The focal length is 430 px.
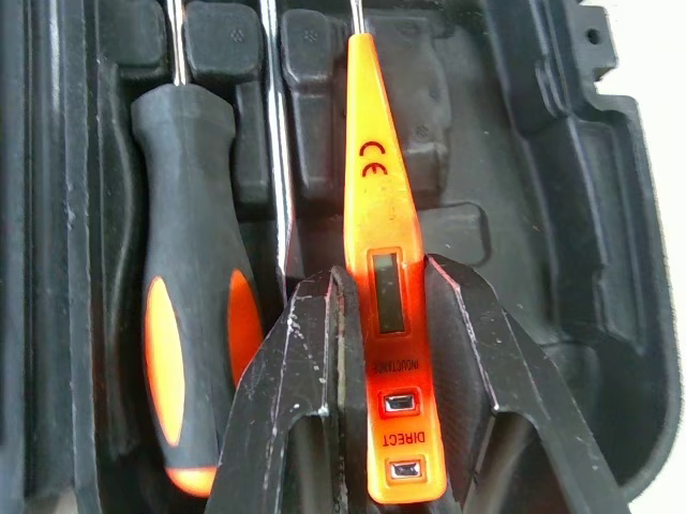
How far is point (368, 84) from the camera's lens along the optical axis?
0.323 feet

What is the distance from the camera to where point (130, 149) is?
94 mm

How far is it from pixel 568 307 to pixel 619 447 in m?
0.036

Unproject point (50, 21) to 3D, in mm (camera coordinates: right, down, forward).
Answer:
(-63, -51, 90)

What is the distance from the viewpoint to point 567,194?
0.120 m

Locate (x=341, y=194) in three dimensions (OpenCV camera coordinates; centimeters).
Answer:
(0.0, -1.6, 10.8)

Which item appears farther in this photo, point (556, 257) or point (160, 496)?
point (556, 257)

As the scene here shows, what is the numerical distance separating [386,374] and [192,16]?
0.095 meters

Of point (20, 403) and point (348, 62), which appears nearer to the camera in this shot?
point (20, 403)

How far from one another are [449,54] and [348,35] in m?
0.039

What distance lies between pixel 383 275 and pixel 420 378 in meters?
0.023

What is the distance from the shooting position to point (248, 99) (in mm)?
104

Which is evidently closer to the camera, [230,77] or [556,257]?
[230,77]

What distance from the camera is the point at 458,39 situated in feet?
0.434

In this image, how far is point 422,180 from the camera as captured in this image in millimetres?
111

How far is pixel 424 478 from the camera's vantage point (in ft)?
0.292

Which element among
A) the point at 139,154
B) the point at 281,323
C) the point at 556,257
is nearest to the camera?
the point at 281,323

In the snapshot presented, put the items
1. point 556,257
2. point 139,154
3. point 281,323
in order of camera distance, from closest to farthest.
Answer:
point 281,323 < point 139,154 < point 556,257

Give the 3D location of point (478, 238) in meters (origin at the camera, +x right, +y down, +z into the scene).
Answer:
(0.039, -0.006, 0.122)

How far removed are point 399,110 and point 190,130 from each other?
1.99 inches

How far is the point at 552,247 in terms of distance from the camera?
0.124m

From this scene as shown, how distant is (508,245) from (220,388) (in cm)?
8.8

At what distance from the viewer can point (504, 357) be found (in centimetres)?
6.2
